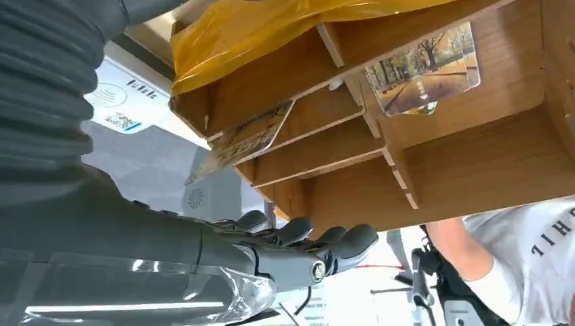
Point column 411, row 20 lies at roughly 0.127 m from the camera.
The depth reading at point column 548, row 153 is 0.179 m.
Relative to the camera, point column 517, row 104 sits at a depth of 0.191 m.
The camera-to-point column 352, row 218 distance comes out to 0.238 m.
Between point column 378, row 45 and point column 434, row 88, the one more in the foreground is point column 378, row 45.
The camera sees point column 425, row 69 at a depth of 0.177 m.
